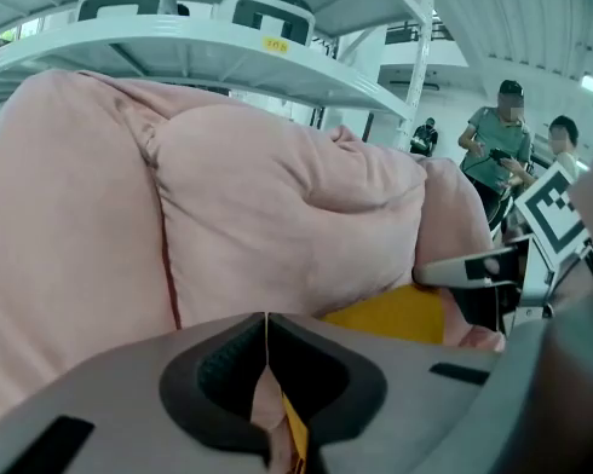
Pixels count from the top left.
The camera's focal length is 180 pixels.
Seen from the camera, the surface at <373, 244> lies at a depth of 196 millimeters.
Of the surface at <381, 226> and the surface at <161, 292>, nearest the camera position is the surface at <161, 292>.
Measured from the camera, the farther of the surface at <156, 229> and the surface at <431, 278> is the surface at <431, 278>.
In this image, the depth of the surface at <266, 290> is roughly 148 millimeters.
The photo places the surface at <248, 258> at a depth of 131 millimeters.
